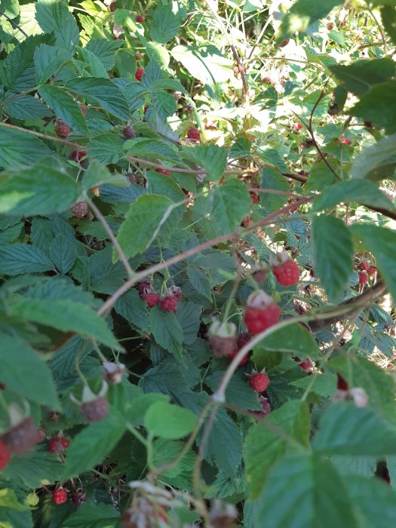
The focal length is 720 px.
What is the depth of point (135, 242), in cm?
41.3
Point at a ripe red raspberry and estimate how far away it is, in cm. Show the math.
Pixel: (260, 312)
Opposite edges: (257, 333), (263, 291)
Size in the image = √((263 - 257)² + (333 - 291)²) = 42 px
Real size ≈ 2.2 cm
Distance = focal length · real size / size in the image = 720 · 2.2 / 42 = 37.7 cm
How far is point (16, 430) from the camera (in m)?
0.33
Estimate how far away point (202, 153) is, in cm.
47.8
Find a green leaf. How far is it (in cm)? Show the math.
Pixel: (65, 317)
Opposite edges: (13, 301), (121, 347)
Size in the image = √((121 - 13)² + (347 - 301)²) = 117 px
Real size ≈ 5.3 cm
Distance = focal length · real size / size in the image = 720 · 5.3 / 117 = 32.6 cm
